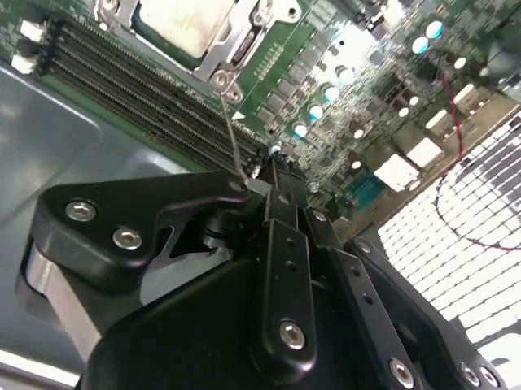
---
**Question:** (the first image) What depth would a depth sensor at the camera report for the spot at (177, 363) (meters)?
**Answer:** 0.055 m

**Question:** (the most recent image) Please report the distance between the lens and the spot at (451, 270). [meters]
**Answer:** 0.148 m

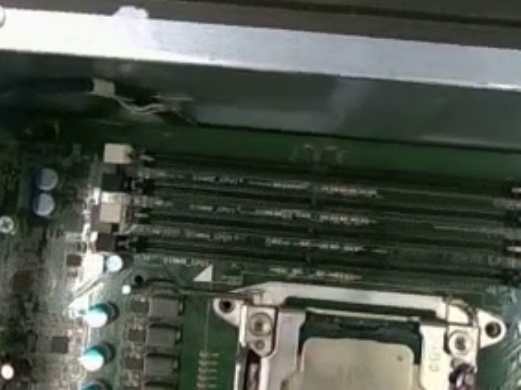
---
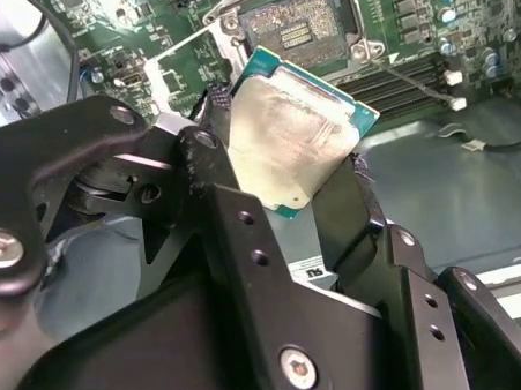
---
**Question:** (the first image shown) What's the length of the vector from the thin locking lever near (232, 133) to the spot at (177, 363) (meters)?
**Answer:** 0.165 m

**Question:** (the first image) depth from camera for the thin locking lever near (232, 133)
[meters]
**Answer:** 0.205 m

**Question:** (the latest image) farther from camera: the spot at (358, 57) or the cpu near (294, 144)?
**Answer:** The spot at (358, 57)

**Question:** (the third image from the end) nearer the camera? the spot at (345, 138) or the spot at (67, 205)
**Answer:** The spot at (67, 205)

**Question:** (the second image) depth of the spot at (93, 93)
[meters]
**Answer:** 0.220 m

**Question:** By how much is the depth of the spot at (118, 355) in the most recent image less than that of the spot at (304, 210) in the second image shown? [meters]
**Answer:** 0.200 m

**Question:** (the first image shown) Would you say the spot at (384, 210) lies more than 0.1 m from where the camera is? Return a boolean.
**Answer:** True

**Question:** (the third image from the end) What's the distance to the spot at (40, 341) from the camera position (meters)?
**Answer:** 0.262 m

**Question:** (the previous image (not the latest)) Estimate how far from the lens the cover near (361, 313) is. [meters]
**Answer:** 0.256 m

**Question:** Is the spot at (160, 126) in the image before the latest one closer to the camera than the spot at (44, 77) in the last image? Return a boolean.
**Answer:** True

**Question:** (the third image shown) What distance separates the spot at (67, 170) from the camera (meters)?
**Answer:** 0.083 m

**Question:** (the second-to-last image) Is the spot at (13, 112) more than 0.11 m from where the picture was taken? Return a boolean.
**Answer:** True

